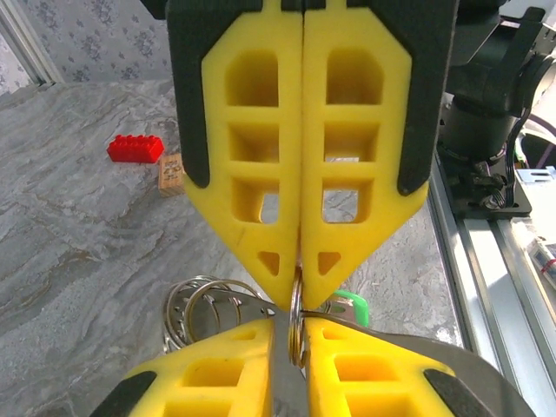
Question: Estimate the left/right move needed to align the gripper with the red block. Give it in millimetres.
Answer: left by 183

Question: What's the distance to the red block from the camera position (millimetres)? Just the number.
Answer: 431

